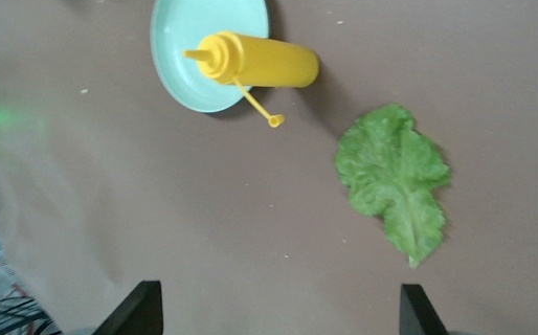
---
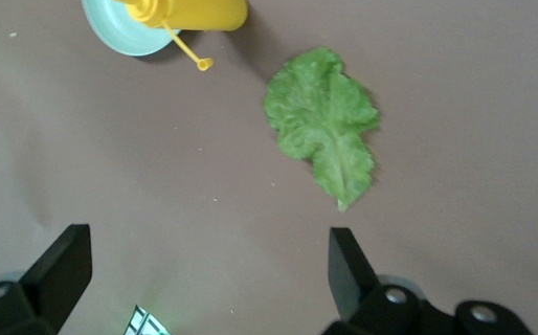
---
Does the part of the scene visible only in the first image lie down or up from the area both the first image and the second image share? up
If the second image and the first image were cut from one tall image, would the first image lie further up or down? up
